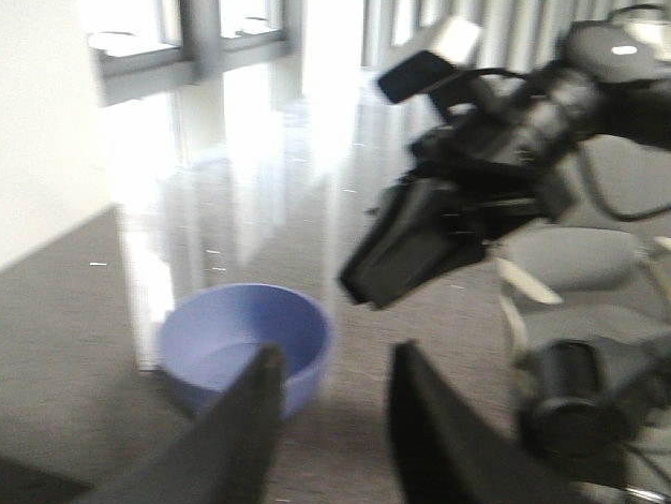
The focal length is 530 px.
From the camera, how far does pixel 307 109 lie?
57.86 inches

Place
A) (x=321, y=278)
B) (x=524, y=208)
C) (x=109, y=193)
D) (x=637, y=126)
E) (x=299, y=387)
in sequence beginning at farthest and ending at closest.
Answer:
(x=109, y=193), (x=321, y=278), (x=299, y=387), (x=637, y=126), (x=524, y=208)

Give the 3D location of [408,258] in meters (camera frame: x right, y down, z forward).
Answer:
(0.039, 0.004, 0.281)

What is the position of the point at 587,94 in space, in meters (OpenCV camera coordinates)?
(0.147, -0.091, 0.306)

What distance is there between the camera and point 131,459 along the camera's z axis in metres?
0.409

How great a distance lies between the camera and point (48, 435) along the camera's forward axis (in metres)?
0.422

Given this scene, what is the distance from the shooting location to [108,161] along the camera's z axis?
2.564 feet

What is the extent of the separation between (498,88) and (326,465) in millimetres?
300

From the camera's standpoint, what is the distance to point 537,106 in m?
0.296

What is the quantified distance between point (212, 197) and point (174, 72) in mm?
874

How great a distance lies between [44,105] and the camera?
64.3 cm

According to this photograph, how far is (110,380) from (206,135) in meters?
1.371

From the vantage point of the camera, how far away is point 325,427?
0.449 m

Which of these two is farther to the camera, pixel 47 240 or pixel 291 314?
pixel 47 240

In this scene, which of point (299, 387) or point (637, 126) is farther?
point (299, 387)

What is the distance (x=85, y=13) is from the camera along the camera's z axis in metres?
0.684

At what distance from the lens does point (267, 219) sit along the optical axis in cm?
80.5

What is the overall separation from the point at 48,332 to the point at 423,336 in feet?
1.247

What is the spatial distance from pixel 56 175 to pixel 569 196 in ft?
2.074

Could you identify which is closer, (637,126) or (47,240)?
(637,126)

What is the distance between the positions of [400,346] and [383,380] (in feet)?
1.338

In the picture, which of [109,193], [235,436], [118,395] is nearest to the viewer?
[235,436]

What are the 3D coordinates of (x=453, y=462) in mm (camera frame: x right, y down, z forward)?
(16, 28, 72)
